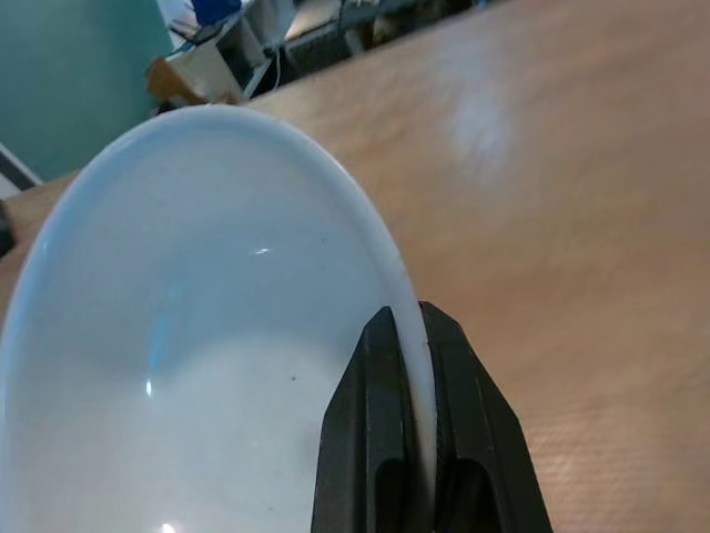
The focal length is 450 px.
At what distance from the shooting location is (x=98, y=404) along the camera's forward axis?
0.142 m

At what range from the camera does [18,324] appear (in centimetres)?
13.5

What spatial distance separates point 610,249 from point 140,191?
7.60 inches

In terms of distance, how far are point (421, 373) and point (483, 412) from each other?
0.037ft

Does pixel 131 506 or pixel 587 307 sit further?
pixel 587 307

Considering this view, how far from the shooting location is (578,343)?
178mm

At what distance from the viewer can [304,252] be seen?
0.125 m

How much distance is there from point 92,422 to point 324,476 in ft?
0.361

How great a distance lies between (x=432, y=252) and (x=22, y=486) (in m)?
0.191

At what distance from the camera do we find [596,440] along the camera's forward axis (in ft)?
0.505

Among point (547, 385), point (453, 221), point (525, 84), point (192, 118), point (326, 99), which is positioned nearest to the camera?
point (192, 118)

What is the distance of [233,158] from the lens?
12.0 centimetres

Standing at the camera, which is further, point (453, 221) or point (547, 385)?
point (453, 221)

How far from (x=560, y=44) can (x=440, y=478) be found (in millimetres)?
376

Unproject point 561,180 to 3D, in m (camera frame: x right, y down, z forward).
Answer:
(0.112, -0.044, 0.242)

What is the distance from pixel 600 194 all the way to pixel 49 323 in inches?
9.47

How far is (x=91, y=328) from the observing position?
0.474 feet

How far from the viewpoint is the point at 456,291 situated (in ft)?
0.717

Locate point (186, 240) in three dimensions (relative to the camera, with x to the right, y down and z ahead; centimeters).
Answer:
(-5.3, -0.7, 14.1)

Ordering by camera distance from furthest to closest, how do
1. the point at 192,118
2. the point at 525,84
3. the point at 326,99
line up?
the point at 326,99 → the point at 525,84 → the point at 192,118

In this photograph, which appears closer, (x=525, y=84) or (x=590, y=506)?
(x=590, y=506)

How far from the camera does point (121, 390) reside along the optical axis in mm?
145

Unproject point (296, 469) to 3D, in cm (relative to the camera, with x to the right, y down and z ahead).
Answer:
(-1.6, 5.7, 12.3)
